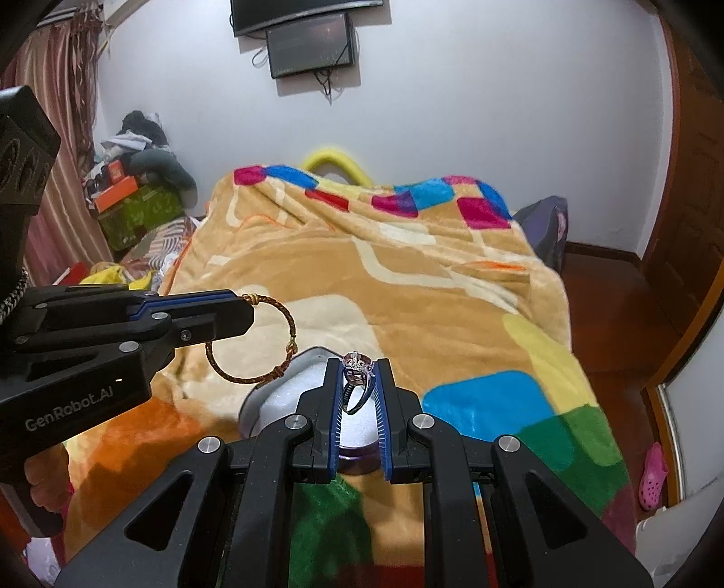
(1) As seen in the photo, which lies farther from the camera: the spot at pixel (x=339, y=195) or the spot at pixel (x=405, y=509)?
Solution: The spot at pixel (x=339, y=195) is further away.
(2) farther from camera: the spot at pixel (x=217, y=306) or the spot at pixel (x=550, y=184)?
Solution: Probably the spot at pixel (x=550, y=184).
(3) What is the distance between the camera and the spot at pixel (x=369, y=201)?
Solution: 26.8 in.
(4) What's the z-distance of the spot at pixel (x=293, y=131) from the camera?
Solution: Somewhere near 47.4 in.
